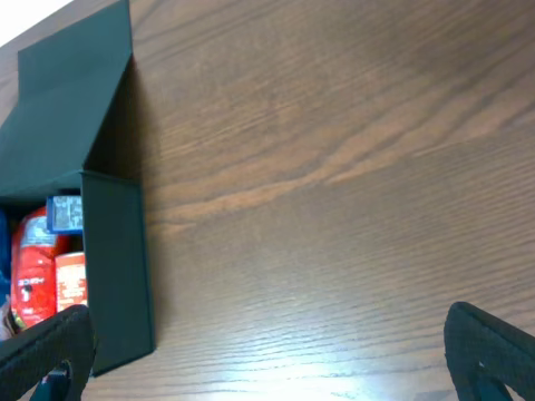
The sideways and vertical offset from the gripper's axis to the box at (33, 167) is 239 millimeters to the left and 53 millimeters down.
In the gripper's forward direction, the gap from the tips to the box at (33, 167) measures 276 millimeters.
